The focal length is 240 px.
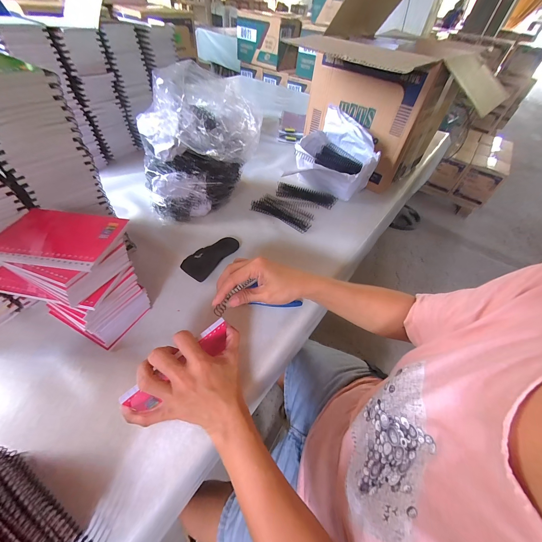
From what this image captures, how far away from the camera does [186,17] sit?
1412 mm

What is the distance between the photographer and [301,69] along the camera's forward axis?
1.763 metres

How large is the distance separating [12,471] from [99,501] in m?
0.087

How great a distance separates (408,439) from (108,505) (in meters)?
0.310

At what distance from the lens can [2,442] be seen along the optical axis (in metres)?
0.263

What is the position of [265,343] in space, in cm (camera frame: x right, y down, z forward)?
(-0.8, 11.2, 36.8)

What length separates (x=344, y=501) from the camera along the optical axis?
27.6 centimetres

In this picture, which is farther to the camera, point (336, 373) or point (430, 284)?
point (430, 284)

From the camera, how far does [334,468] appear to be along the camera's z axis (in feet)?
1.041

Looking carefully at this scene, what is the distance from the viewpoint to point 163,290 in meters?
0.429

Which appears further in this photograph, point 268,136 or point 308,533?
point 268,136

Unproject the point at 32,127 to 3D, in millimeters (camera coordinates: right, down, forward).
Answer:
(-285, -171, 285)

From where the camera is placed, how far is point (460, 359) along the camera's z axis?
0.725ft

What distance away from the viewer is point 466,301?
26.6 cm

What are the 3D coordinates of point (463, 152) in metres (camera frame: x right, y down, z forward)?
(1.405, -0.865, 1.734)

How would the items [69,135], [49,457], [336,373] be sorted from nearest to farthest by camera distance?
[49,457] < [69,135] < [336,373]

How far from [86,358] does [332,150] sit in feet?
2.397

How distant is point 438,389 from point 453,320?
87mm

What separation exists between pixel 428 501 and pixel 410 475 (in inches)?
0.96

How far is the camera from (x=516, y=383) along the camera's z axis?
0.178m

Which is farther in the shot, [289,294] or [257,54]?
[257,54]

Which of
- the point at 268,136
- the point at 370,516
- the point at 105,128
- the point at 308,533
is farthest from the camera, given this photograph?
the point at 268,136

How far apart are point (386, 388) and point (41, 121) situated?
0.520 m
